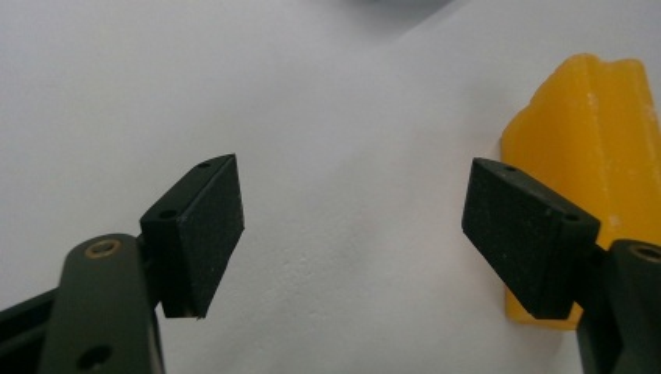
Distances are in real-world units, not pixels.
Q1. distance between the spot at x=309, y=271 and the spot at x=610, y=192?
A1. 12.8 centimeters

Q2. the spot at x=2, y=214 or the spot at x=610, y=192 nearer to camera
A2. the spot at x=610, y=192

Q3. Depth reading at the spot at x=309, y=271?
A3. 17.0 centimeters

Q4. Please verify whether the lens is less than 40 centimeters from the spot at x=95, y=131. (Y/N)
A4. Y

